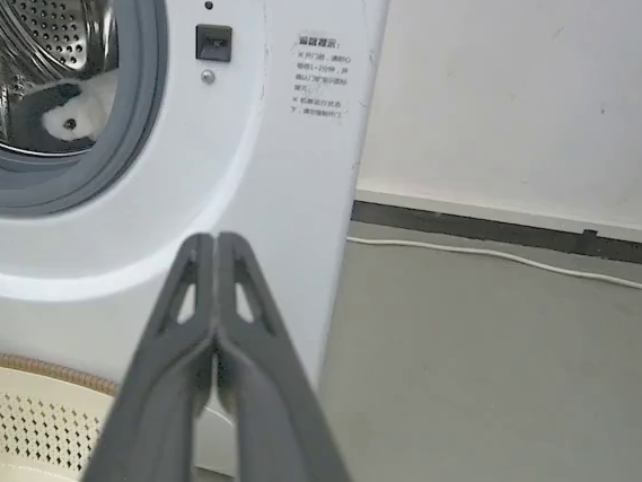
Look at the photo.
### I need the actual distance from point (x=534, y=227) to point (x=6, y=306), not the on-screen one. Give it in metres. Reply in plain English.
~0.780 metres

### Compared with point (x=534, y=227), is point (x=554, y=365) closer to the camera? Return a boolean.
true

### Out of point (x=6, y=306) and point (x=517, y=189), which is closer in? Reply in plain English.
That's point (x=6, y=306).

